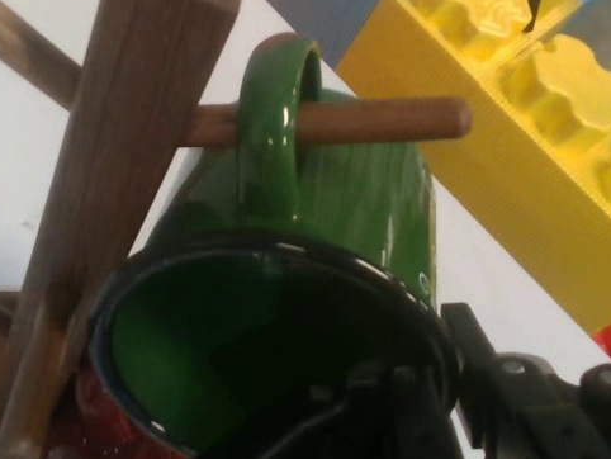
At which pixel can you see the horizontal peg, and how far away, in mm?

x=402, y=119, 157 mm

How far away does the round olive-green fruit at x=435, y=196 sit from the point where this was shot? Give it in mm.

Can't see any round olive-green fruit.

